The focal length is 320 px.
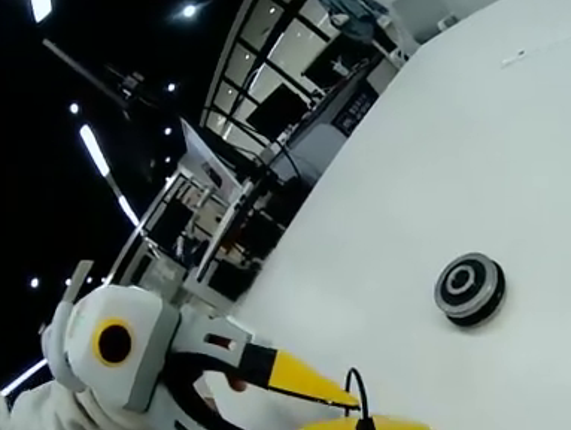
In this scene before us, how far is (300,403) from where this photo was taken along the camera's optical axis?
0.785 ft

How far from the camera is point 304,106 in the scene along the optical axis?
2927 millimetres

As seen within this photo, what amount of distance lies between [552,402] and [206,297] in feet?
13.542

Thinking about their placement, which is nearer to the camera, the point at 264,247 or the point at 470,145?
the point at 470,145

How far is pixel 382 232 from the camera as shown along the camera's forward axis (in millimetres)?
313

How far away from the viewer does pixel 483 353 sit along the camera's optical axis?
5.07 inches

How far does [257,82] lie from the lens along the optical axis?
4.628 m

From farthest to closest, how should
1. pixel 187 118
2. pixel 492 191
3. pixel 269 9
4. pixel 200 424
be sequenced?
pixel 269 9
pixel 187 118
pixel 492 191
pixel 200 424

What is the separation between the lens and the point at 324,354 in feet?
0.850

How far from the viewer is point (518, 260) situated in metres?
0.146

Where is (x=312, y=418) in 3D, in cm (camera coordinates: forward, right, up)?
(21.3, 1.5, -16.0)

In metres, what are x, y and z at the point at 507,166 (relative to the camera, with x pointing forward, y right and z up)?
(0.205, 0.172, 0.046)

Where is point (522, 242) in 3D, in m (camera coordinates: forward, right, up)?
(0.150, 0.141, -0.012)

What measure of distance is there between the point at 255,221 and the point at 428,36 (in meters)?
2.647

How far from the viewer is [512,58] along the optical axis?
31.5cm

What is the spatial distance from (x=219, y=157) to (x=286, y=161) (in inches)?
71.49

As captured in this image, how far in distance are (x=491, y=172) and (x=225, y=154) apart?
702 millimetres

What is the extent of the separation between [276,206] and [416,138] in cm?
270.6

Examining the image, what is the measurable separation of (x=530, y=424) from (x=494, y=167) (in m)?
0.203

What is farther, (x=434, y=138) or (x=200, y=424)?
(x=434, y=138)

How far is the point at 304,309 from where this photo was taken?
351mm

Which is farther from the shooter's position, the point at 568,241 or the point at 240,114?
the point at 240,114

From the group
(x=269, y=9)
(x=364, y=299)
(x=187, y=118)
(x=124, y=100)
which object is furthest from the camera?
(x=269, y=9)
